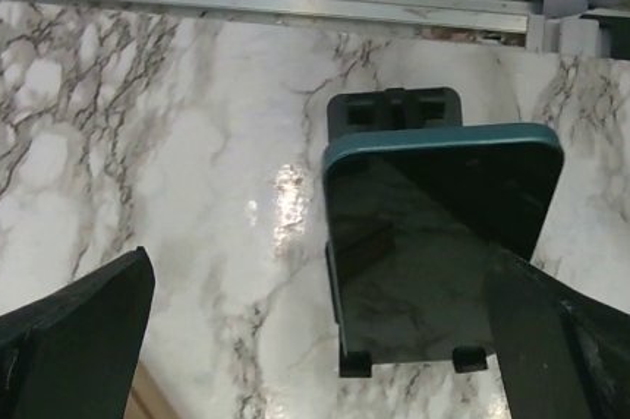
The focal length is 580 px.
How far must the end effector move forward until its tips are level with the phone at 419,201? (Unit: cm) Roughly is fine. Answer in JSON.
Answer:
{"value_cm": 3}
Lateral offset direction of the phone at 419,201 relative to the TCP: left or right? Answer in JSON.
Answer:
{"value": "right"}
